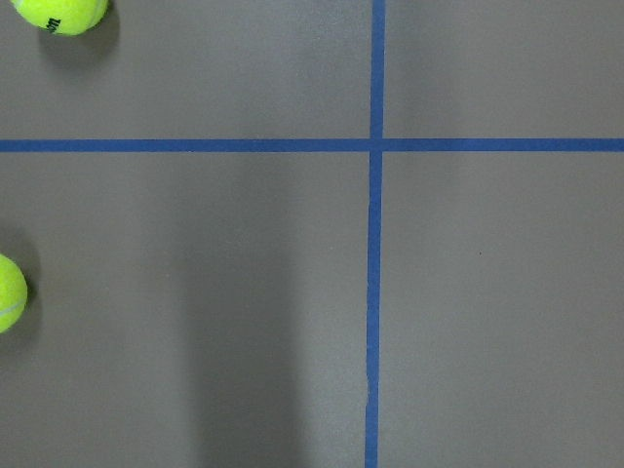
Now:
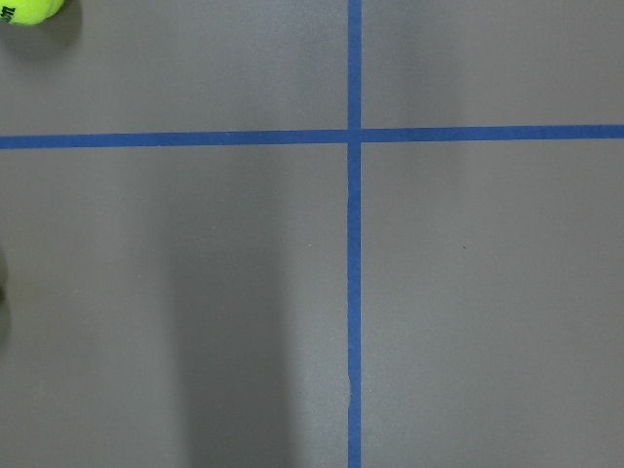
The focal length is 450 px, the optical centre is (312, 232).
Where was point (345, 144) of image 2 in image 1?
[367, 153]
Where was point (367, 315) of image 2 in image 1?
[385, 317]
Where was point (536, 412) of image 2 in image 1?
[548, 414]
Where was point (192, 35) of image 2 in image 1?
[224, 48]
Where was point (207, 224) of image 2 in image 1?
[233, 227]
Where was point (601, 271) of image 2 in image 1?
[611, 278]
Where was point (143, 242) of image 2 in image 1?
[172, 242]
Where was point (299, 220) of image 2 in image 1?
[322, 224]
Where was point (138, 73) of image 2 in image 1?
[172, 82]
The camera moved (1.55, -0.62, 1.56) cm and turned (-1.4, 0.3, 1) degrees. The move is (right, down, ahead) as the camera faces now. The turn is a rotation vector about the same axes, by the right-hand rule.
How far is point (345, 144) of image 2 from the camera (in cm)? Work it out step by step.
In image 1: (367, 153)
Lens distortion: small
Without the rotation = (367, 153) rotated by (1.4, -0.3, -1) degrees = (363, 141)
Shift in x = 363 - 345 = 18 px
Pixels from centre = 363 - 312 = 51 px
Depth = (focal length × move right - pixels from centre × move ahead) / shift = (450 × 1.55 - 51 × 1.56) / 18 = (697.5 - 79.56) / 18 = 617.94 / 18 = 34.3 cm
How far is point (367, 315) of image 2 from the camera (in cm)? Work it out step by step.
In image 1: (385, 317)
Lens distortion: small
Without the rotation = (385, 317) rotated by (1.4, -0.3, -1) degrees = (384, 304)
Shift in x = 384 - 367 = 17 px
Pixels from centre = 384 - 312 = 72 px
Depth = (focal length × move right - pixels from centre × move ahead) / shift = (450 × 1.55 - 72 × 1.56) / 17 = (697.5 - 112.32) / 17 = 585.18 / 17 = 34.4 cm
